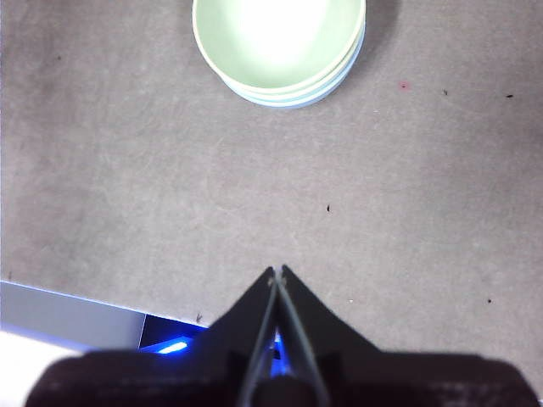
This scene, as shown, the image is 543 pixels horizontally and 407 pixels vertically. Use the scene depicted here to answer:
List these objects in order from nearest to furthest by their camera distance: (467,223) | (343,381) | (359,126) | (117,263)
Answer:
1. (343,381)
2. (467,223)
3. (359,126)
4. (117,263)

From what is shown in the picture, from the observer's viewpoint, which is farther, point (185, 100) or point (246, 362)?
point (185, 100)

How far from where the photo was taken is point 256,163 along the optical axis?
1.248ft

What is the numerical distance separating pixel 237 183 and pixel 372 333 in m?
0.189

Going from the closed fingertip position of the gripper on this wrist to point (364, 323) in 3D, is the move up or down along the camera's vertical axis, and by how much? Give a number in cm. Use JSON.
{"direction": "down", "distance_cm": 8.4}

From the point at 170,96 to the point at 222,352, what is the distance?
38.3 centimetres

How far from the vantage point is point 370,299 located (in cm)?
34.7

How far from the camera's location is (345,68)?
312 mm

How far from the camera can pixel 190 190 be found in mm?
390

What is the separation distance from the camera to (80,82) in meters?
0.424

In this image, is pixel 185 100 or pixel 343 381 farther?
pixel 185 100

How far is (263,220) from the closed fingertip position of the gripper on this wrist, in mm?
240

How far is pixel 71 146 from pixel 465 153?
0.400m

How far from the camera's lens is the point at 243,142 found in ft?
1.263

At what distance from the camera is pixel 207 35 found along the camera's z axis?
32.1cm

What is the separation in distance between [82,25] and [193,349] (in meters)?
0.470

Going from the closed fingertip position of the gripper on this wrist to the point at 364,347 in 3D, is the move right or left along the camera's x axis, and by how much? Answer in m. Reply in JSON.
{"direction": "right", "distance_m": 0.018}

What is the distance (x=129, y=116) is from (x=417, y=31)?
0.991 ft

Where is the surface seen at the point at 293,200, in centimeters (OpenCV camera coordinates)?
(1.5, -0.2, 37.0)

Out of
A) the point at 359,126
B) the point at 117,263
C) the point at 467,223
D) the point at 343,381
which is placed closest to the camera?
the point at 343,381

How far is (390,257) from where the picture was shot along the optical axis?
34.7cm

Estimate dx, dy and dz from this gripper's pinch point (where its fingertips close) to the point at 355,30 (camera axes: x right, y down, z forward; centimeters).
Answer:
(5.8, -15.4, 15.1)

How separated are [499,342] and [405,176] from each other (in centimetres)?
16.0

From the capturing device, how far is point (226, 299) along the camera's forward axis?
14.66 inches

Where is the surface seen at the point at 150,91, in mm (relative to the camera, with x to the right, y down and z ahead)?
(-136, -117, 408)

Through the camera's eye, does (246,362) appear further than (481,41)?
No

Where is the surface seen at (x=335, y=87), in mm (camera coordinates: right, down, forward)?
(52, -104, 348)
